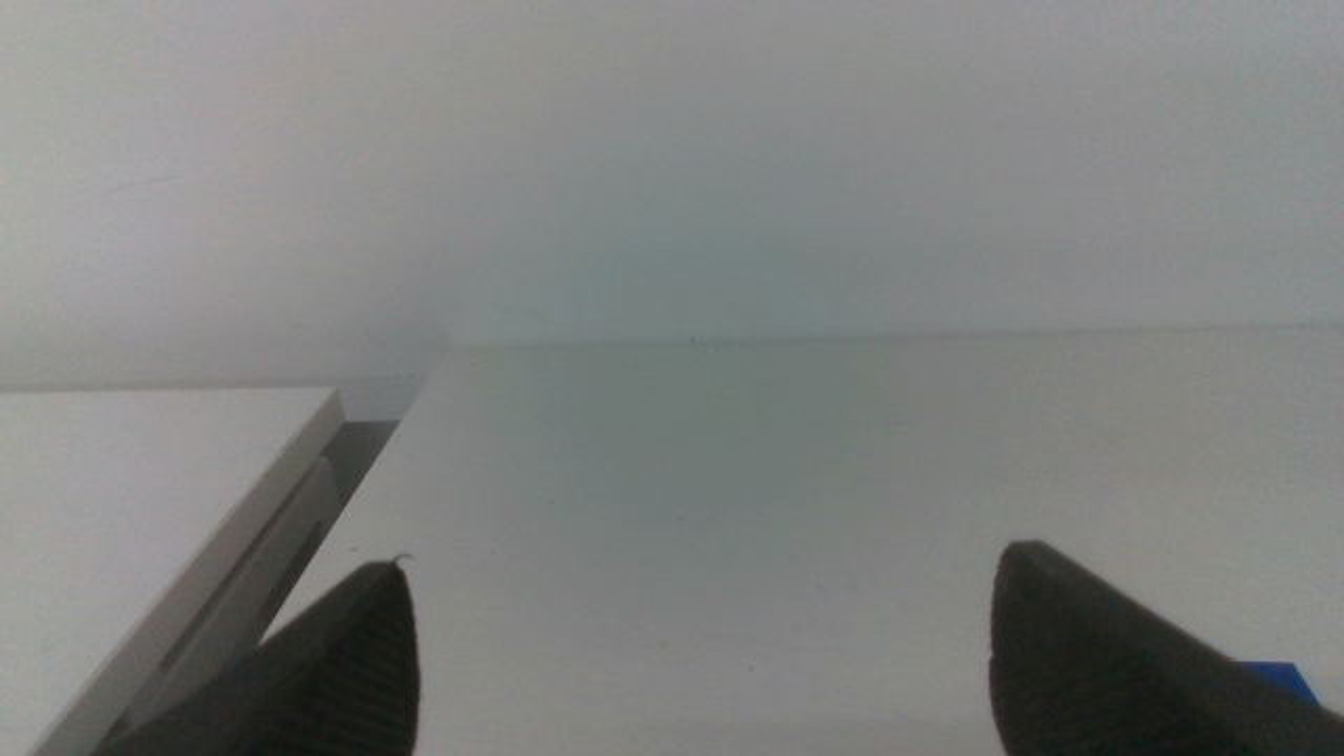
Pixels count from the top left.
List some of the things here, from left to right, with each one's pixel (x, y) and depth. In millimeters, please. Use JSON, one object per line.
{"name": "white table", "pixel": [122, 513], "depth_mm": 489}
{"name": "white table", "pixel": [708, 549], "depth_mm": 439}

